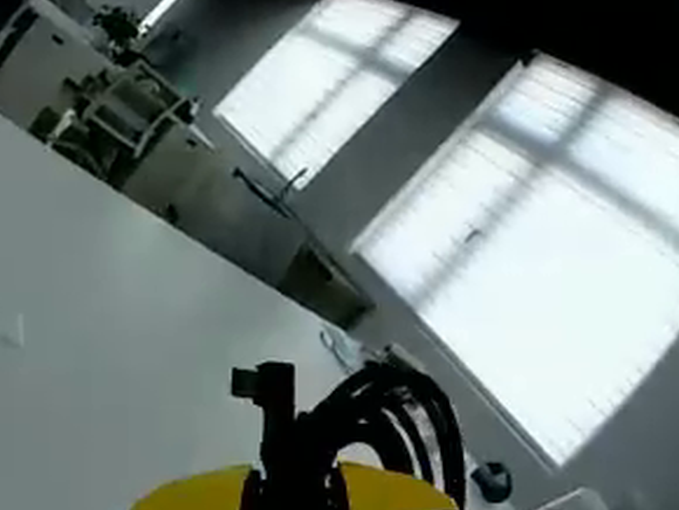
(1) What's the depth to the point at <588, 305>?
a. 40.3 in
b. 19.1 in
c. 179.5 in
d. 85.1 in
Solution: d
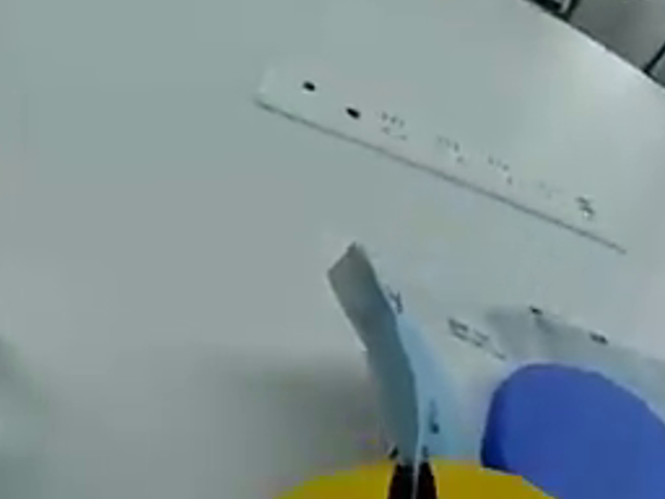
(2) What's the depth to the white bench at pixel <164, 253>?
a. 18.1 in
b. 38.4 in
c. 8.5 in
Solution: c
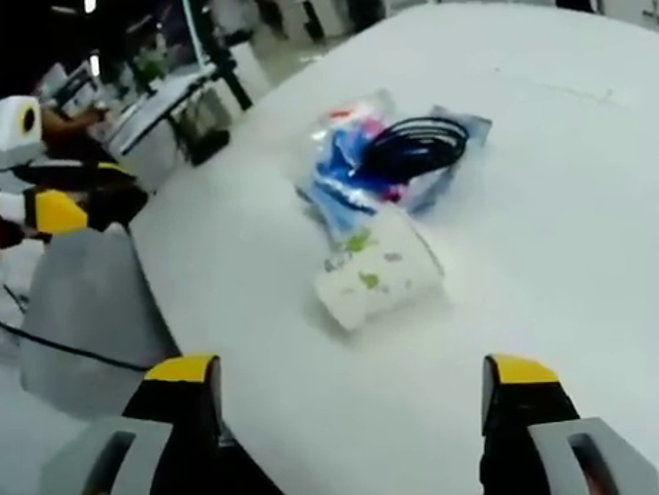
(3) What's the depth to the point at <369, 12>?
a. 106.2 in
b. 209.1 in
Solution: a
